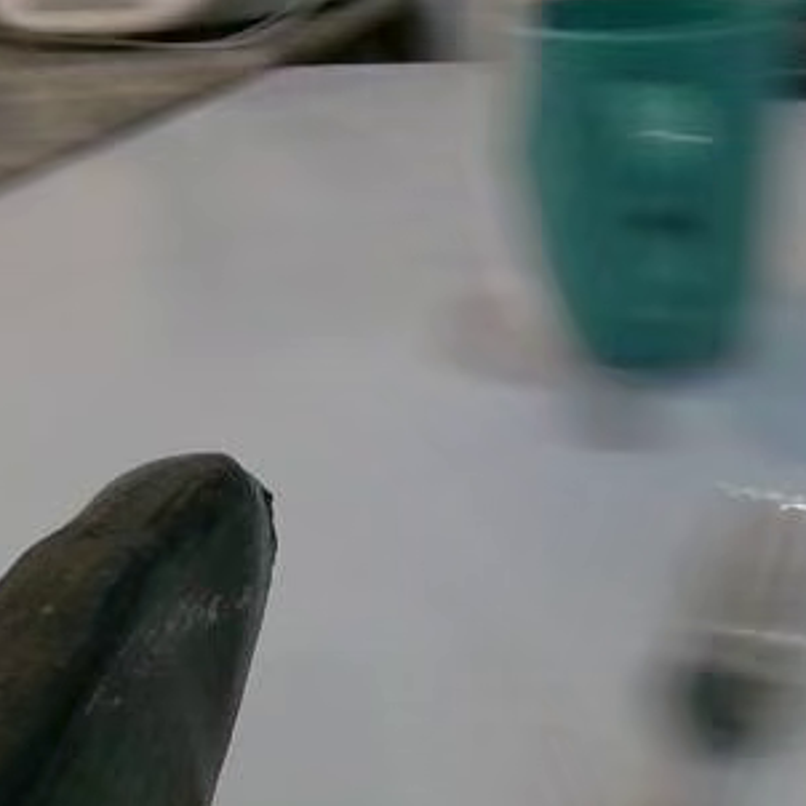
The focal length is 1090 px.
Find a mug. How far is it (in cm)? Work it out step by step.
Location: (633, 193)
Endpoints: (529, 177), (764, 177)
Apparent size = 764 - 529 = 235 px
True size ~ 5.8 cm
Distance from the camera = focal length * true size / apparent size = 1090 * 5.8 / 235 = 26.9 cm
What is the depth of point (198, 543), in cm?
8.4
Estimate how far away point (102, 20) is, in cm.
84.7
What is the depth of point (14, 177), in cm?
55.4
